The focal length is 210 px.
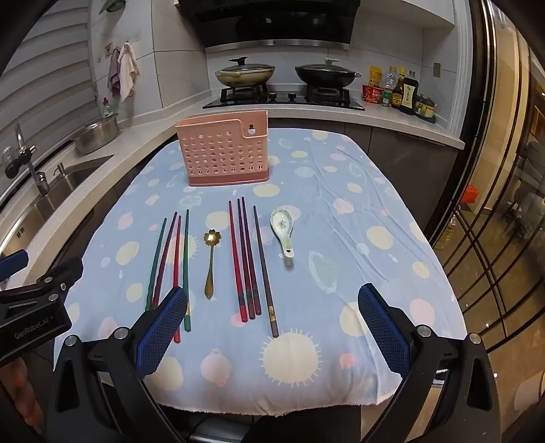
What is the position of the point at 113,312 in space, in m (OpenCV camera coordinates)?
(-0.238, 0.123, 0.228)

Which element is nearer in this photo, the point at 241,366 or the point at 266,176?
the point at 241,366

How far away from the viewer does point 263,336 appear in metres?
0.222

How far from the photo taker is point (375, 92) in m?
0.925

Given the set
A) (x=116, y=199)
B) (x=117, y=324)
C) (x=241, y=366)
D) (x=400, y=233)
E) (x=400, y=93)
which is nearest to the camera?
(x=241, y=366)

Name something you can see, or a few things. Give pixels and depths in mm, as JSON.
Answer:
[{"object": "pink utensil holder", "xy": [223, 153], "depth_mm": 402}, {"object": "bench", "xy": [375, 211], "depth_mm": 378}, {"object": "gold spoon", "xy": [210, 262], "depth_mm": 300}, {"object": "ceramic spoon", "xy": [283, 228], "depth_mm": 344}]

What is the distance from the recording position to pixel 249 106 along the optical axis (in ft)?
2.638

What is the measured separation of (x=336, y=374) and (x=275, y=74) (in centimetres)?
146.8

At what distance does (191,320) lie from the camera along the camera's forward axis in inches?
9.21

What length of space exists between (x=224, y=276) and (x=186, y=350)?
11.6 cm

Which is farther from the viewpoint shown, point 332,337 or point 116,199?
point 116,199

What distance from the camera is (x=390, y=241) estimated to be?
32.5 centimetres

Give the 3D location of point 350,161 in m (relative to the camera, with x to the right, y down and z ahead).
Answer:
(0.207, -0.183, 0.528)

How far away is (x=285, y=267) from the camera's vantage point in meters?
0.294

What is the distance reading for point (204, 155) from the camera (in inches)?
15.84

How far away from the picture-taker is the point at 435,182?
0.852m

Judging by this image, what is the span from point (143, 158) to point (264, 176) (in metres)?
0.434

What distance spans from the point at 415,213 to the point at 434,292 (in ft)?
3.135
